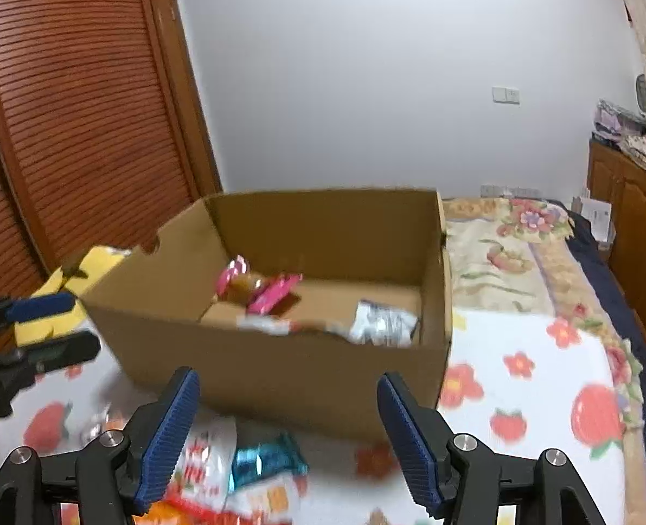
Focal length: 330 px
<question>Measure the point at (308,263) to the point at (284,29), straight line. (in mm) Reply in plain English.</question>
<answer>The Euclidean distance from the point at (308,263) to the point at (284,29) measures 1879 millimeters.</answer>
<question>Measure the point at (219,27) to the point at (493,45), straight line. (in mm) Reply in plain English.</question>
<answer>The Euclidean distance from the point at (219,27) to the point at (493,45) measures 1667 millimeters.</answer>
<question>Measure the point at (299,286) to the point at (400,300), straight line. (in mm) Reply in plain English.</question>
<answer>The Euclidean distance from the point at (299,286) to the point at (400,300) measures 132 millimeters.</answer>
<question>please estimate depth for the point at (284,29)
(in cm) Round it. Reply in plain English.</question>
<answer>The distance from the camera to the point at (284,29) is 166 centimeters.</answer>
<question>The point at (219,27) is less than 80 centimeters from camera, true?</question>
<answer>No.</answer>
